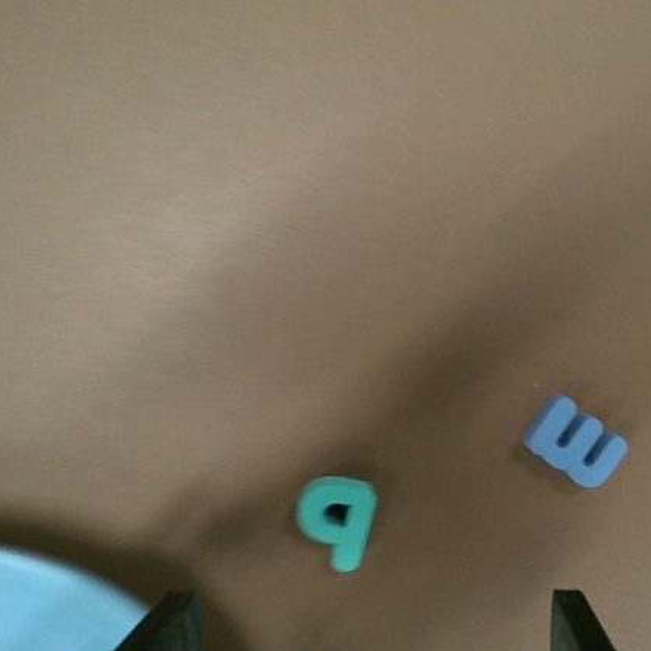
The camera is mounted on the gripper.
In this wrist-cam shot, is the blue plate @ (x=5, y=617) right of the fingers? no
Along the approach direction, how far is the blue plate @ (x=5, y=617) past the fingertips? 0.019 m
